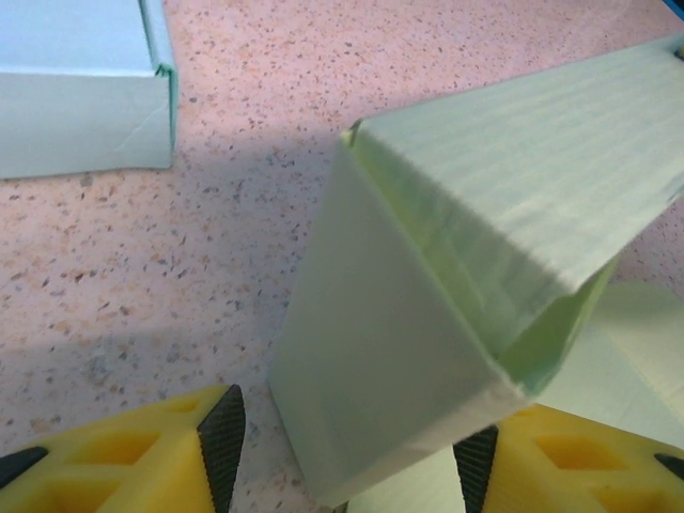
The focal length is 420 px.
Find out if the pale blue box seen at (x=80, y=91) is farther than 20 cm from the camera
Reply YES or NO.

NO

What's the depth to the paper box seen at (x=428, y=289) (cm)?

around 5.7 cm

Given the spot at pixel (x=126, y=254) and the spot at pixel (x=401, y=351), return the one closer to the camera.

the spot at pixel (x=401, y=351)

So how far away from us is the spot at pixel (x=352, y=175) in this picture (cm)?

around 6.4 cm

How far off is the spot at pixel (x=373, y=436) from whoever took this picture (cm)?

around 8.1 cm

